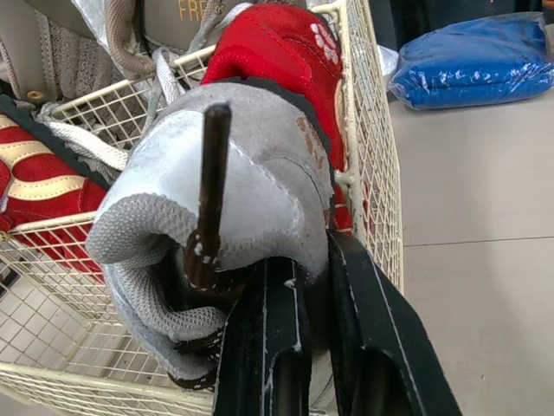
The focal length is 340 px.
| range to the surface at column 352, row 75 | 0.133 meters |
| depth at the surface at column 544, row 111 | 0.323 meters |
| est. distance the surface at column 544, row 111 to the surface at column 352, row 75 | 0.302 meters |
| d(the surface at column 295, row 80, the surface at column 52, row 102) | 0.177 meters |
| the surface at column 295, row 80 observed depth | 0.110 meters |
